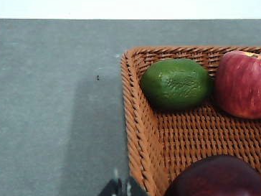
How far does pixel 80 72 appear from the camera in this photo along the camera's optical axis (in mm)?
490

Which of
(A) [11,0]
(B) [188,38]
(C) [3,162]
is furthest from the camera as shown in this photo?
(A) [11,0]

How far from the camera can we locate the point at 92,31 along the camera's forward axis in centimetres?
66.3

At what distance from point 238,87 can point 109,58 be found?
0.257 metres

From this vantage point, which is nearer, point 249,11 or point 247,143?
point 247,143

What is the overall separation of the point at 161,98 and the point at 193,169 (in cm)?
14.4

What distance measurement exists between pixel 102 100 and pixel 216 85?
14.5cm

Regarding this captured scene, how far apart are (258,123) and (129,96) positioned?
15.6 cm

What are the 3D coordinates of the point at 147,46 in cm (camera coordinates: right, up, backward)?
(2.1, 6.4, -41.1)

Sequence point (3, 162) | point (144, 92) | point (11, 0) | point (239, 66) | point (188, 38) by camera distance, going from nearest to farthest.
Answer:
1. point (3, 162)
2. point (239, 66)
3. point (144, 92)
4. point (188, 38)
5. point (11, 0)

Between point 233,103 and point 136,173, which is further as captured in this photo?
point 233,103

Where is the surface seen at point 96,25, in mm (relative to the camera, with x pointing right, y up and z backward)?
(-72, 153, -693)

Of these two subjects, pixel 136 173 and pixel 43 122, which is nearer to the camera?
pixel 136 173

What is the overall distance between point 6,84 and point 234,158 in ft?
1.117

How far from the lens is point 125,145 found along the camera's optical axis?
335mm

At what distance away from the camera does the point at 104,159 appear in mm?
319

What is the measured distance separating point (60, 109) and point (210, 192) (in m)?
0.246

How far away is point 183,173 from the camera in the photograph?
21.9 centimetres

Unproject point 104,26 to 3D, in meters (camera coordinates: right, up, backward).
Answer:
(-0.053, 0.149, -0.688)

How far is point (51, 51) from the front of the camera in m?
0.562

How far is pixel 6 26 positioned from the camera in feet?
2.210

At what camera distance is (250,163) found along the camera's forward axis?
11.95 inches

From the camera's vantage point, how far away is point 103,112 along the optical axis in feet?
1.293
